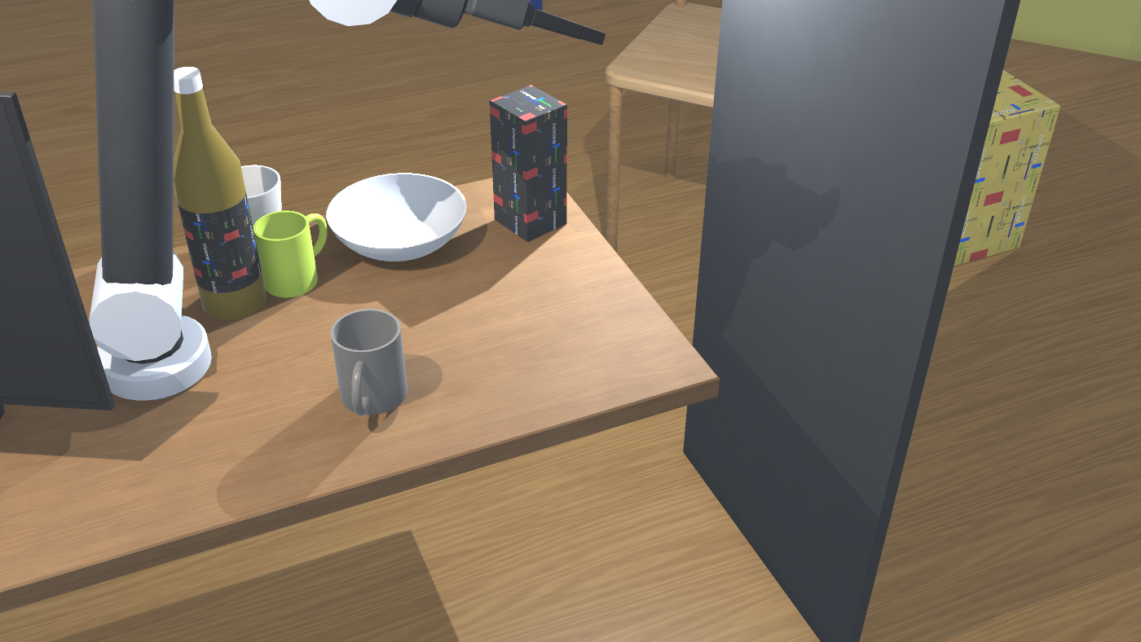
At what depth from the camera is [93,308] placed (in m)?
1.211

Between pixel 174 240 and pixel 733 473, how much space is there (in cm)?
147.8

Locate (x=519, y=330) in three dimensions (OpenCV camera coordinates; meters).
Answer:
(-0.060, 0.011, 1.380)

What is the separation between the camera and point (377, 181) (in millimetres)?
1556

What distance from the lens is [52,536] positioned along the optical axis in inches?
44.38

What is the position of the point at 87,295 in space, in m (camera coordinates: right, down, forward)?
(-0.589, -0.031, 1.431)

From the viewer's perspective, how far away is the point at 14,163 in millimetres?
978

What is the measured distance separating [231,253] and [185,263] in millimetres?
174

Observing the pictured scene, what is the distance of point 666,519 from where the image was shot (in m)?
2.065

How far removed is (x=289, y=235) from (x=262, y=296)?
3.45 inches

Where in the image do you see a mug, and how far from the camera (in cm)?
(289, 254), 139.2 cm

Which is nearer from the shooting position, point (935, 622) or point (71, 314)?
point (71, 314)

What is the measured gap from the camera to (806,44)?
4.869 ft

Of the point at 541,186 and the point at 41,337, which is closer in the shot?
the point at 41,337

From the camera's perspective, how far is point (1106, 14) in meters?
3.473

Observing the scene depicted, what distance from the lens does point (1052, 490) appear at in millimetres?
2124

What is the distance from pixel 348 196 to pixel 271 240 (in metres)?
0.181

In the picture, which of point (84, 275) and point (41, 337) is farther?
point (84, 275)
